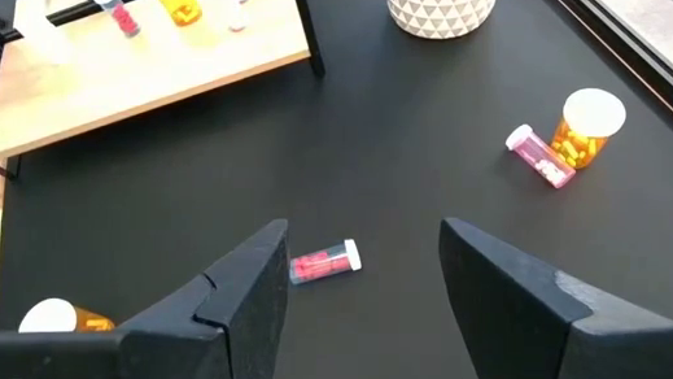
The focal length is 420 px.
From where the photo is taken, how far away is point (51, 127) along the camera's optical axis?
0.47 metres

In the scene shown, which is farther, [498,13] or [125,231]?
[498,13]

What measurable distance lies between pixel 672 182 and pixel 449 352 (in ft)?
0.82

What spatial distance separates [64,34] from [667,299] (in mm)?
722

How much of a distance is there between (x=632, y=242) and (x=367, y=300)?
22.8cm

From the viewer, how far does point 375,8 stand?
21.20 inches

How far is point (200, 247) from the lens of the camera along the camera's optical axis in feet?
1.40

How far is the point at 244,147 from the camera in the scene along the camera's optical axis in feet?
1.55

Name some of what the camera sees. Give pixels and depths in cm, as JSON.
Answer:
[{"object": "pink bottle", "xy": [326, 262], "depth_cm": 37.6}]

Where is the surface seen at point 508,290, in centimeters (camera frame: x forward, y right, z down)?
(7.4, 3.0, 1.7)

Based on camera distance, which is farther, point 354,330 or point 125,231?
point 125,231

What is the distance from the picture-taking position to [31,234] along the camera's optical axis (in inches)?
18.48

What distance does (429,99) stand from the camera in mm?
459

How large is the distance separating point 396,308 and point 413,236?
66 mm

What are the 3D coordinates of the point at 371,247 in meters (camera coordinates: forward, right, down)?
(0.394, 0.032, 0.053)

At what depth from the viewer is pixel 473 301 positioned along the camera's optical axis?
0.289ft

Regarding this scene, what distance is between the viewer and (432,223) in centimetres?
39.4
